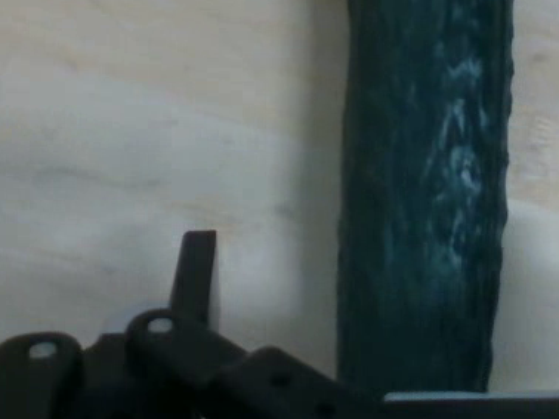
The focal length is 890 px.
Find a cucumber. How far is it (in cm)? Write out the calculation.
Position in the image: (429, 101)
Edge pixels: (346, 94), (511, 98)
Span in the image = √((511 − 346)² + (98 − 94)²) = 165 px
Actual span ≈ 3.7 cm
Depth = focal length × actual span ÷ span in the image = 890 × 3.7 ÷ 165 = 20.0 cm
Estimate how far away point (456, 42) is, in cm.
19.6
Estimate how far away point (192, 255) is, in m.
0.167
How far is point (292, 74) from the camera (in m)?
0.231
